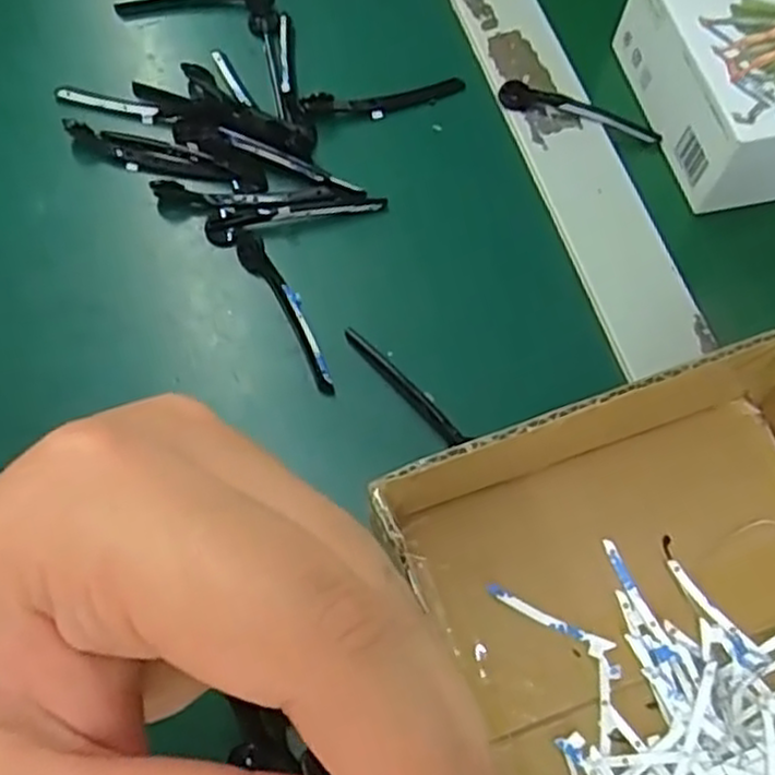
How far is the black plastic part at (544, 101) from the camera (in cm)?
34.9
